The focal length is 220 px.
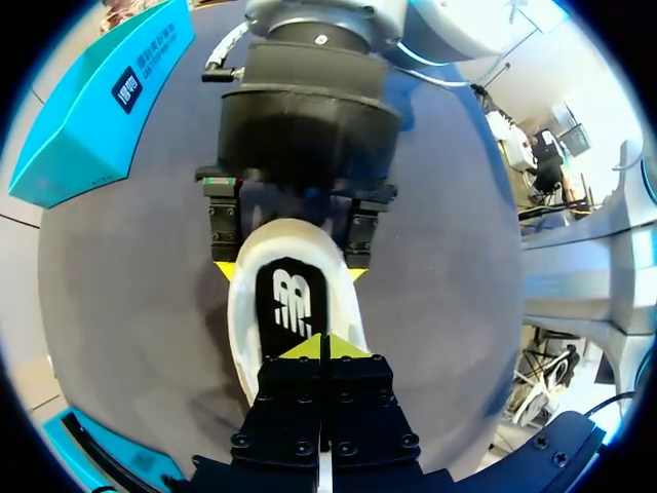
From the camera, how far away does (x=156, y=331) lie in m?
0.174

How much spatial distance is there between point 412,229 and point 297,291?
6.10 inches

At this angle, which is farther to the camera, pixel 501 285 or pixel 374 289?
pixel 501 285

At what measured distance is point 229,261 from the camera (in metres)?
0.149

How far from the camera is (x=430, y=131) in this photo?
0.885ft

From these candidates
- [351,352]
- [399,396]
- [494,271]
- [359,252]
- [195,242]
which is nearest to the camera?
[351,352]

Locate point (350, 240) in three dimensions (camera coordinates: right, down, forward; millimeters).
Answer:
(17, -8, 156)

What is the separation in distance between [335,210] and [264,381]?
18.5cm

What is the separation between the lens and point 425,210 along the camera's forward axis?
0.818 ft

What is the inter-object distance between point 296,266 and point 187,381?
0.619 feet

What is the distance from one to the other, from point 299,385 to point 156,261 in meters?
0.212

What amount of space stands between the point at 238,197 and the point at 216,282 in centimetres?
10.2

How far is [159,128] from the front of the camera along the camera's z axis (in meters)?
0.195

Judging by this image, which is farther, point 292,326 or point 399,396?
point 399,396

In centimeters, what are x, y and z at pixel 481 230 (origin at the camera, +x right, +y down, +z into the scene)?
(23.7, -3.2, 26.8)

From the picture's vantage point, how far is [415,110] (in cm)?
27.0

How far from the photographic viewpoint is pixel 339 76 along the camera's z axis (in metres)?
0.075

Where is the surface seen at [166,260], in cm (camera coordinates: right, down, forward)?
(-17.1, 0.9, 18.7)

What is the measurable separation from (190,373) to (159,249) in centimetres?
14.1

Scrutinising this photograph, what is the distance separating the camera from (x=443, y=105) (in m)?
0.289

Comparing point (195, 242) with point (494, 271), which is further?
point (494, 271)

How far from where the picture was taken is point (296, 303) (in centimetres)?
17.0

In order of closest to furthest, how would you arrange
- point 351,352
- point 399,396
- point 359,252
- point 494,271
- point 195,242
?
point 351,352 < point 359,252 < point 195,242 < point 399,396 < point 494,271
